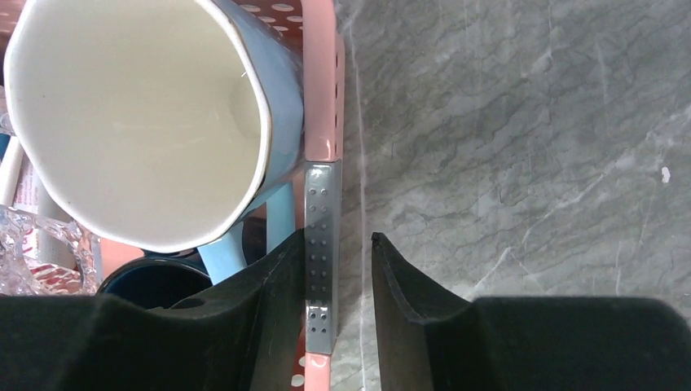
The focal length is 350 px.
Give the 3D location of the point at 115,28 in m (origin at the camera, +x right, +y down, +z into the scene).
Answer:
(-0.073, -0.051, 0.108)

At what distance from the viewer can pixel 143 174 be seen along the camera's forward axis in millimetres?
124

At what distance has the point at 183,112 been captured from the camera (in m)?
0.15

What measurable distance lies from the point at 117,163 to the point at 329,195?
0.07 meters

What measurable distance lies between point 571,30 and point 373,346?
0.21 m

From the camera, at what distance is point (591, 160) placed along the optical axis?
0.18 metres

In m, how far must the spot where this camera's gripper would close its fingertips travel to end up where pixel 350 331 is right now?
0.11

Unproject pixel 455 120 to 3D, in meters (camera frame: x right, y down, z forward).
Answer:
(0.056, -0.040, 0.191)

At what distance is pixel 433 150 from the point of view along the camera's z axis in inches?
7.77

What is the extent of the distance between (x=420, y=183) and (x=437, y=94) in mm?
50

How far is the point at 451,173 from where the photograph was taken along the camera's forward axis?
0.650ft

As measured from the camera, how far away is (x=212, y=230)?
10.4 cm

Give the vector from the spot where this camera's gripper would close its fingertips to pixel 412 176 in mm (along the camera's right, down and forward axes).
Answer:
(41, -29, 54)

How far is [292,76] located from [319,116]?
0.01 metres

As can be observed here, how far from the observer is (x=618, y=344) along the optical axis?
0.03 metres

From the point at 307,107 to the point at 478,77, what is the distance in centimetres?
10.8

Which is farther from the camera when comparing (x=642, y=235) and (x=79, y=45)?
(x=642, y=235)

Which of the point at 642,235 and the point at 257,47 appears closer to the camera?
the point at 257,47

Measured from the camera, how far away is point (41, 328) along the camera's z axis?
0.03 meters

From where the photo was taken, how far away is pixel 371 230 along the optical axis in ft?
0.71

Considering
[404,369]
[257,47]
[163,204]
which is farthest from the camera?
[163,204]

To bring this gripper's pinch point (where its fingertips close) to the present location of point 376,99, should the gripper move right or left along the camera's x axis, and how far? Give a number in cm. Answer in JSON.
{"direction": "right", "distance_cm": 2.0}

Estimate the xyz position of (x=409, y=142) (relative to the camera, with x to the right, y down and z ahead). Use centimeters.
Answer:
(3.2, -2.9, 19.9)

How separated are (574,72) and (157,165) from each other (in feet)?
0.64

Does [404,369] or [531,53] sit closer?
[404,369]

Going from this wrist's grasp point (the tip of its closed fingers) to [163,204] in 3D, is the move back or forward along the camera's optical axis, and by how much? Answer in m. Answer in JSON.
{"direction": "back", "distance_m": 0.031}

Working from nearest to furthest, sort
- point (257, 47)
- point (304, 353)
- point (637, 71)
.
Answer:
1. point (257, 47)
2. point (304, 353)
3. point (637, 71)
